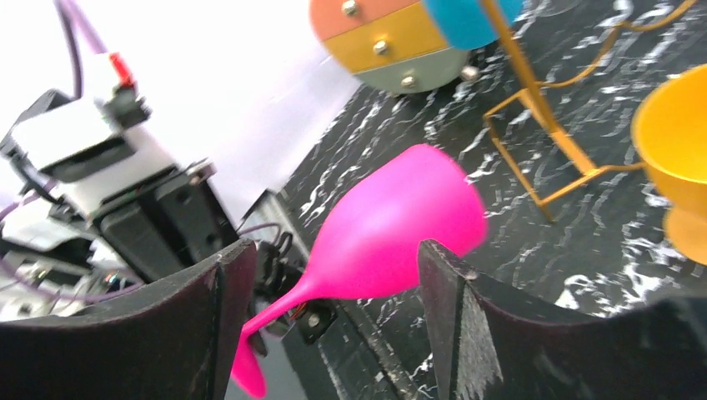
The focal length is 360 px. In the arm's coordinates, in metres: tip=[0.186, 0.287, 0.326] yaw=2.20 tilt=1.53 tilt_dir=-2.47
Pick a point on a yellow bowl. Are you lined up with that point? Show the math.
Yellow bowl: at (669, 128)
Spot straight below the gripper: (553, 370)
Offset right in the image: about 0.150 m
Offset up in the image: about 0.109 m
Image right, in the arm's axes = (cos(yaw), sin(yaw)) = (cos(2.20), sin(2.20)) = (-0.589, 0.808)
Image up, in the arm's axes = (-sin(yaw), cos(yaw)) = (-0.808, -0.589)
Move = offset right * image right + offset up * image up = 0.150 * (-0.589, 0.808) + 0.109 * (-0.808, -0.589) = (-0.176, 0.057) m
Target = tip + move = (0.186, 0.287) + (-0.176, 0.057) = (0.010, 0.344) m
Distance to move = sqrt((-0.176)^2 + 0.057^2) = 0.185 m
Lined up (within 0.02 m)? 0.185 >= 0.02, so no
